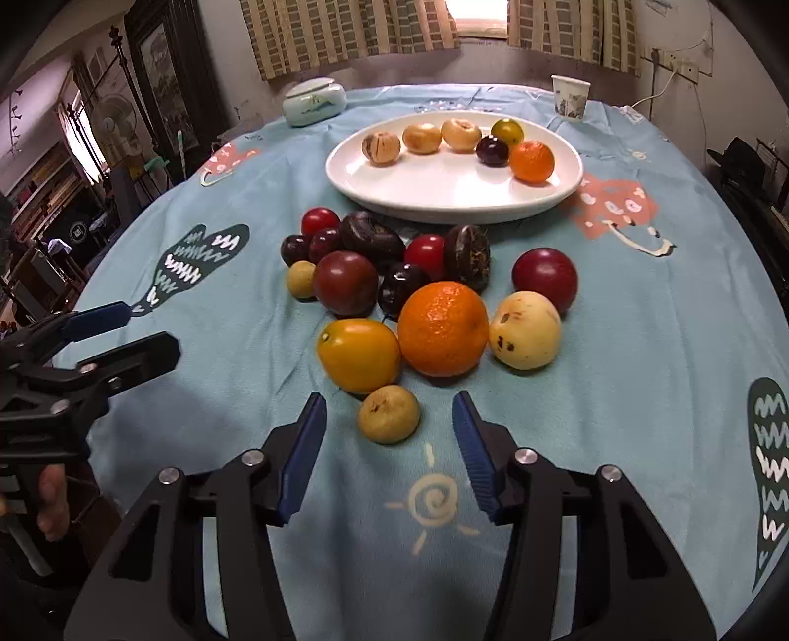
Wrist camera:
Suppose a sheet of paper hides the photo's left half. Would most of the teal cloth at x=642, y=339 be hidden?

no

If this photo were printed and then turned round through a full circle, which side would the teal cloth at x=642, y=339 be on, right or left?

right

